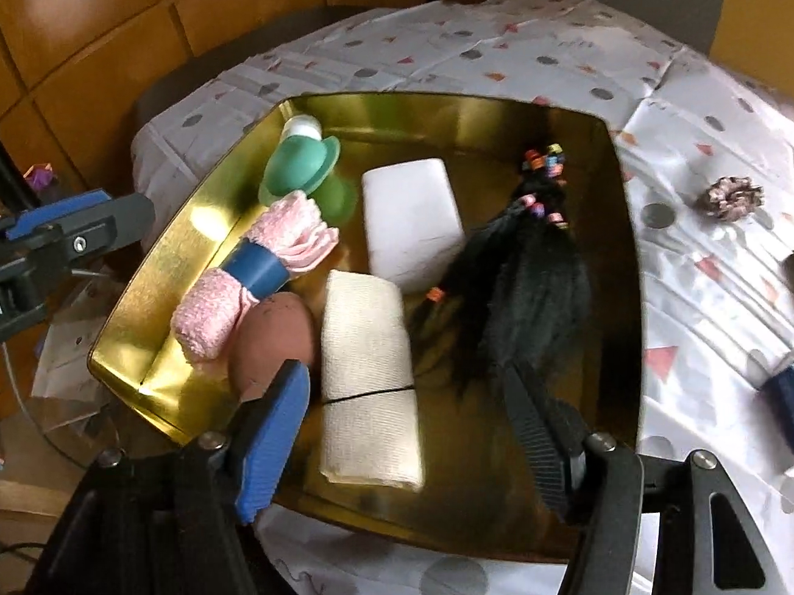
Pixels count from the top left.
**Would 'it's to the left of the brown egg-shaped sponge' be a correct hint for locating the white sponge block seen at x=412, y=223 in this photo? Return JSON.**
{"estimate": "no"}

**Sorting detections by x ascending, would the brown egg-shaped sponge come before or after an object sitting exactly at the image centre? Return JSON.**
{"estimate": "before"}

